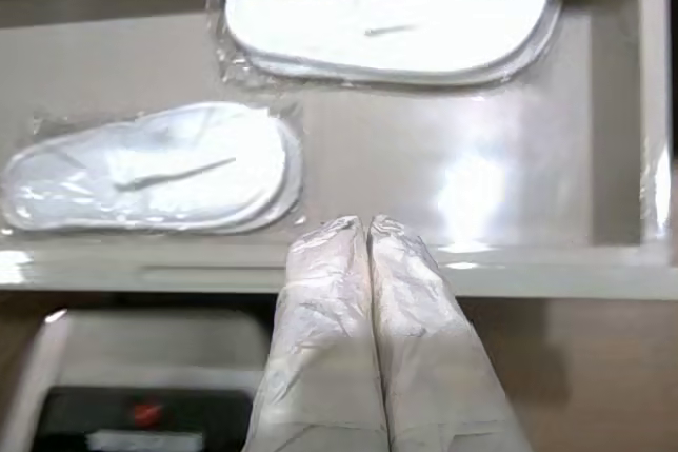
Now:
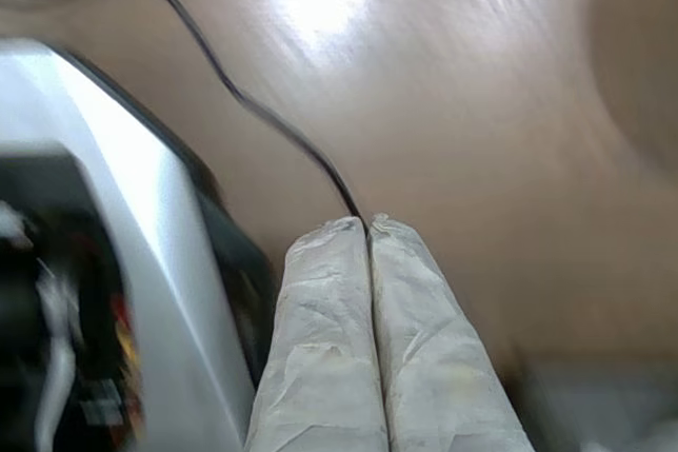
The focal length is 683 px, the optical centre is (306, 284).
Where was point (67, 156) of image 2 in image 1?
[242, 393]
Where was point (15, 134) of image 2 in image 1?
[207, 375]
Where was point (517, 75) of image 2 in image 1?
[645, 336]
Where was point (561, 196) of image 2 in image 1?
out of view
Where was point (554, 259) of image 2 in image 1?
out of view
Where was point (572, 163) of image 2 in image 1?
out of view
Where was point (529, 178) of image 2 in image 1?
[666, 434]
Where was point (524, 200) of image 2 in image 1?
out of view
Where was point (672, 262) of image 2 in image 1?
out of view
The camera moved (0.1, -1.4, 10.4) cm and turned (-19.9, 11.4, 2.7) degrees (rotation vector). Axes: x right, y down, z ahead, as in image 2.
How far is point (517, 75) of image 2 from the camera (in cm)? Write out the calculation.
In image 1: (645, 336)
Lens distortion: small
Without the rotation = (645, 336) rotated by (19.9, -11.4, -2.7) degrees = (494, 86)
Parallax in x = 494 - 517 = -23 px
Pixels from centre = 494 - 306 = 188 px
Depth = (focal length * move right - pixels from centre * move ahead) / parallax = (683 * 0.1 - 188 * 10.4) / (-23) = (68.3 - 1955.2) / (-23) = -1886.9 / (-23) = 82.0 cm
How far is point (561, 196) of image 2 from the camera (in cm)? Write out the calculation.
In image 1: out of view, so can't triangulate
Estimated depth: about 87.3 cm
